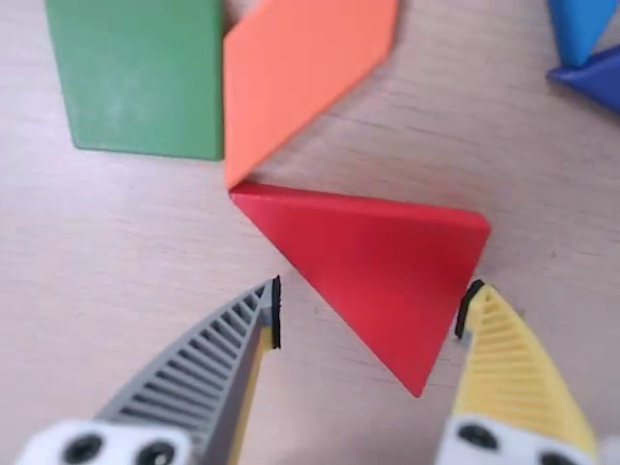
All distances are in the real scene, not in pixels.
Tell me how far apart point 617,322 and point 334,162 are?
10.9 centimetres

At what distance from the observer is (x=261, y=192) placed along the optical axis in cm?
11.2

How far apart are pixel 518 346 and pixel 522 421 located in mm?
22

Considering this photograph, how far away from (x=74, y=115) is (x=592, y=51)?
0.116 meters

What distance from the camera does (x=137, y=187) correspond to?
4.64 inches

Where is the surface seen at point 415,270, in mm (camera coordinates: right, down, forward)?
(32, 12, 122)

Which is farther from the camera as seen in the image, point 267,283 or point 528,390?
point 267,283

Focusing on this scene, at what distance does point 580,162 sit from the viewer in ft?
0.370

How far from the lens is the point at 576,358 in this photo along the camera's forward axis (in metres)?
0.152

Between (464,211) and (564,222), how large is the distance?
0.096 feet

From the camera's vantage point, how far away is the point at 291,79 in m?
0.096

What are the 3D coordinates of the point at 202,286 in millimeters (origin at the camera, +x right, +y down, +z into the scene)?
(-30, 18, 135)

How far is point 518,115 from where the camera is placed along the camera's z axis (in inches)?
4.19

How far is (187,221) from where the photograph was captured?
0.404 feet

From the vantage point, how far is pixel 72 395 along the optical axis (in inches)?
6.45

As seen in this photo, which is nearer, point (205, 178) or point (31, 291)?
point (205, 178)

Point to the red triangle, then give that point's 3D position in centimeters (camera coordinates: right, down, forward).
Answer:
[378,254], at (2.1, 0.7, 11.9)

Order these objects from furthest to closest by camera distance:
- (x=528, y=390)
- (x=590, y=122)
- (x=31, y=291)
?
(x=31, y=291) > (x=590, y=122) > (x=528, y=390)
